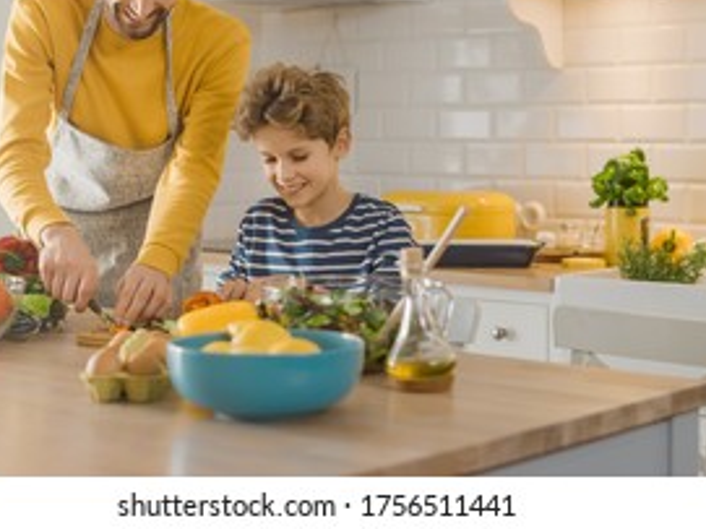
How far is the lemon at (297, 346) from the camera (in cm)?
171.2
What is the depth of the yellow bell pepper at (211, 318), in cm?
200.4
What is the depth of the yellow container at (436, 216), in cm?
418.4
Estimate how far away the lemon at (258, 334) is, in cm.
172.7
